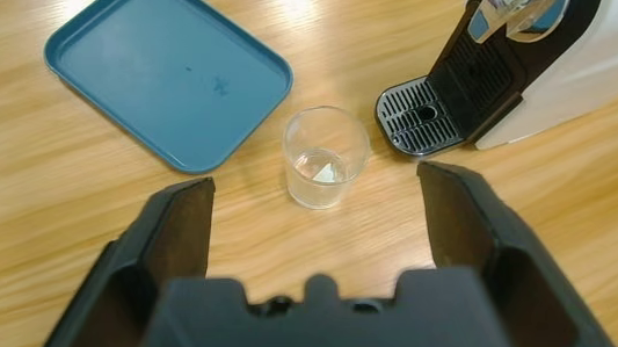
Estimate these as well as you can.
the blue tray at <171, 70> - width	9.3 in
